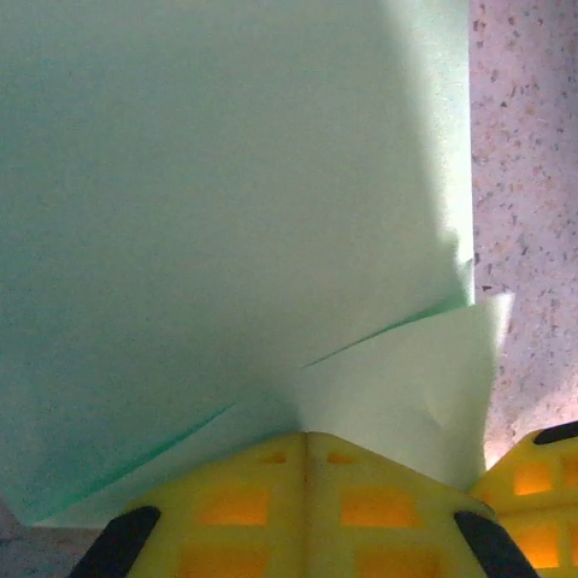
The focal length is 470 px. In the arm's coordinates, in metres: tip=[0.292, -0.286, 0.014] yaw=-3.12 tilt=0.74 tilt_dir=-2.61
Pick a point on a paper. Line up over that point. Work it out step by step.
Paper: at (180, 199)
Where the gripper would land: (295, 454)
Gap right in the picture: about -0.023 m
Gap up in the picture: about 0.051 m
Picture right, in the arm's axes = (cos(yaw), sin(yaw)) = (cos(-3.12), sin(-3.12)) = (-1.000, -0.022)
Picture up, in the arm's axes = (-sin(yaw), cos(yaw)) = (0.022, -1.000)
Move = gap right * picture right + gap up * picture up = -0.023 * (-1.000, -0.022) + 0.051 * (0.022, -1.000) = (0.024, -0.050) m
Target = tip + move = (0.292, -0.286) + (0.024, -0.050) = (0.316, -0.336) m
Distance to move = sqrt(0.024^2 + (-0.050)^2) = 0.055 m
Lined up already (within 0.02 m)? 0.055 >= 0.02, so no
